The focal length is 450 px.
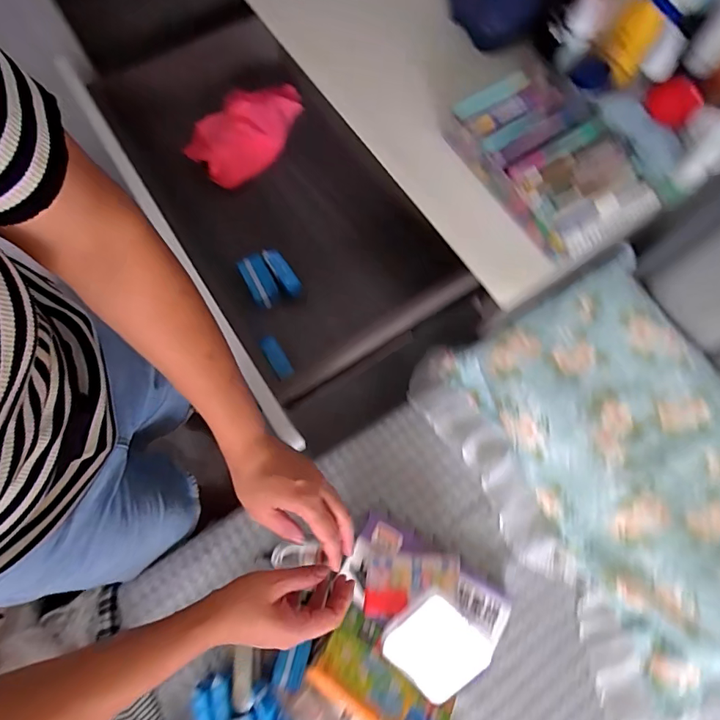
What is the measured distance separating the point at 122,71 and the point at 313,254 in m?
0.463

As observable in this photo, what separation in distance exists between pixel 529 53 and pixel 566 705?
3.088ft

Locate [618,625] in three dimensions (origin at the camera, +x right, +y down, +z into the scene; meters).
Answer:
(0.397, 0.407, 0.692)

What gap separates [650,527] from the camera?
0.657m

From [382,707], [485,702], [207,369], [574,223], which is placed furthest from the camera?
[485,702]

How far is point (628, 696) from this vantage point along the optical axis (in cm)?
66.0

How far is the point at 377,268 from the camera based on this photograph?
0.804 meters

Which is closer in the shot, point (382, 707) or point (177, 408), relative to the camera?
point (382, 707)

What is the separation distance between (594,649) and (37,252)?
0.861 metres

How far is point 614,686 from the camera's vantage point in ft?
2.187

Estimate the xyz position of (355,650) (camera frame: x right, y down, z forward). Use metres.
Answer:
(-0.007, 0.405, 0.627)

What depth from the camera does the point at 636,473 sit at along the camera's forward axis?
67.4cm

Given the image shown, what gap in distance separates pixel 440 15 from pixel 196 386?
69.6 cm

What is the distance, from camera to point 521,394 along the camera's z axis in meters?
0.728

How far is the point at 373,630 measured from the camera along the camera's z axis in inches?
25.90

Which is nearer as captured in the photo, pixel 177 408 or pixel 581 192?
pixel 581 192

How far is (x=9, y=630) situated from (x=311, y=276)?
2.311 feet

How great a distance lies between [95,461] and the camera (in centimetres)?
44.7

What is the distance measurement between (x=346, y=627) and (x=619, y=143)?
739 millimetres

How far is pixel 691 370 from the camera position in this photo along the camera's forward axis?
0.714 m

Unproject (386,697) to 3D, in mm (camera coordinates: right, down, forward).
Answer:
(36, 458, 611)

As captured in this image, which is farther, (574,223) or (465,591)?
(465,591)

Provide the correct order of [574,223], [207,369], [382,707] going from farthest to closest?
[382,707] → [574,223] → [207,369]
